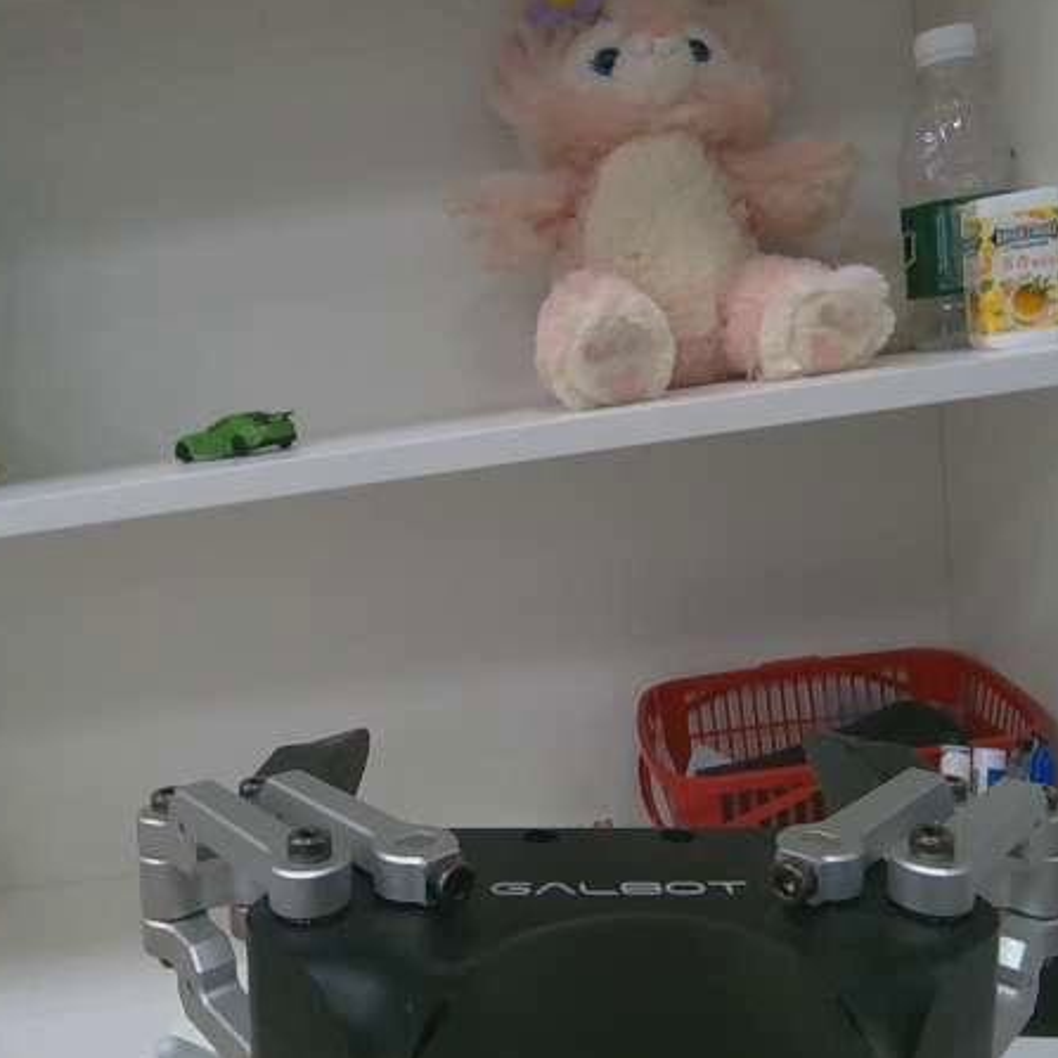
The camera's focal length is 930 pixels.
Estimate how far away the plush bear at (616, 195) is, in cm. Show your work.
Physical span ≈ 22.2 cm
Edge pixels: (475, 231), (828, 143)
Span in pixels = √((828 - 475)² + (231 - 143)²) = 364 px
Distance from the camera = focal length · physical span / span in pixels = 930 · 22.2 / 364 = 56.7 cm
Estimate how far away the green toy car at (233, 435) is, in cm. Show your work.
Physical span ≈ 7.7 cm
Edge pixels: (175, 445), (297, 426)
Span in pixels = √((297 - 175)² + (445 - 426)²) = 123 px
Distance from the camera = focal length · physical span / span in pixels = 930 · 7.7 / 123 = 58.2 cm
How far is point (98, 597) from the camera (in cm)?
73.7
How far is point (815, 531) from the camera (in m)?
0.71
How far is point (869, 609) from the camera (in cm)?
72.5
